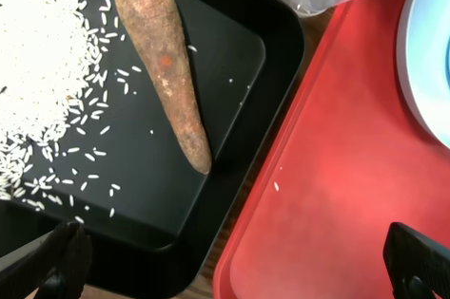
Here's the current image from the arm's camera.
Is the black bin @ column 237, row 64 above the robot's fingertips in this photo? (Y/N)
Y
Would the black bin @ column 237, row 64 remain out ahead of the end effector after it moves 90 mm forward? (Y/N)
Y
